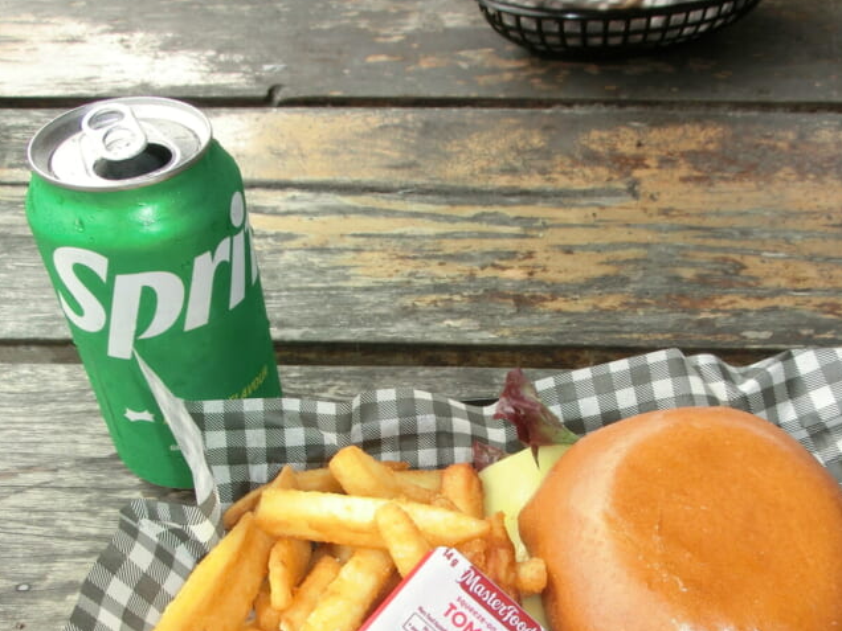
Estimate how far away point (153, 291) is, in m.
0.294
